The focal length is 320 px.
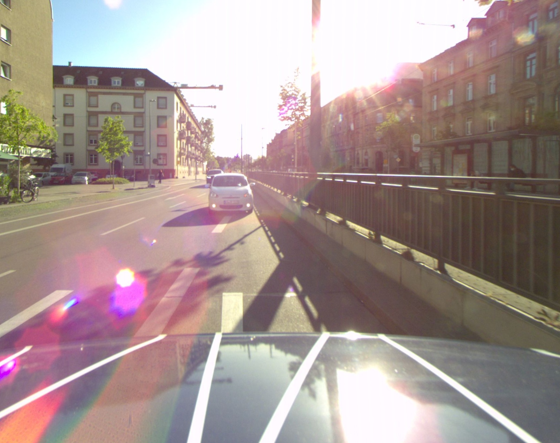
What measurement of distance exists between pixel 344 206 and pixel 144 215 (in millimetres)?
8800

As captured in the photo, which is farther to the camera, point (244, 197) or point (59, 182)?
point (59, 182)

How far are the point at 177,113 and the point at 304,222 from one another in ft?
160

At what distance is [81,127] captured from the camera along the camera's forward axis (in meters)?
44.5

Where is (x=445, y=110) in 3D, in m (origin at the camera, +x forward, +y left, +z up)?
(42.49, -19.90, 14.08)

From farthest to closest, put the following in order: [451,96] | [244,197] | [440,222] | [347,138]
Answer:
[347,138] → [451,96] → [244,197] → [440,222]

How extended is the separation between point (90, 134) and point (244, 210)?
4628 centimetres

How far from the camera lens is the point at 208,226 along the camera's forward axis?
382 inches

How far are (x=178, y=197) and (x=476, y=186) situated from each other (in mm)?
16906

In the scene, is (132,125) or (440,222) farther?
(132,125)

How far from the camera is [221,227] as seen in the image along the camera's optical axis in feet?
30.2

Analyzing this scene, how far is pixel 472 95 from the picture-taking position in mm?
38380

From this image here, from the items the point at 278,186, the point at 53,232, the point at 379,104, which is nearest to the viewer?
the point at 53,232

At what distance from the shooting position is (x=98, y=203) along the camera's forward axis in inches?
665

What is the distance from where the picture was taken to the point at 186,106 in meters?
61.6

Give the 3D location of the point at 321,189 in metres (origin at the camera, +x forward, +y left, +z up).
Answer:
(7.91, -0.91, 0.80)

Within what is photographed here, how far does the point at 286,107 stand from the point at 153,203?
28.7 ft

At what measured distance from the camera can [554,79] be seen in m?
28.4

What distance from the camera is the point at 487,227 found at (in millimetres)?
3017

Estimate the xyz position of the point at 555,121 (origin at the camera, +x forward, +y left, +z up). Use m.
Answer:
(26.83, -19.70, 7.60)

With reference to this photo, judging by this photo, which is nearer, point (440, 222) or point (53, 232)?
point (440, 222)

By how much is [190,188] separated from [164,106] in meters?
28.0

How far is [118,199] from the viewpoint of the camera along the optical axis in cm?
1996
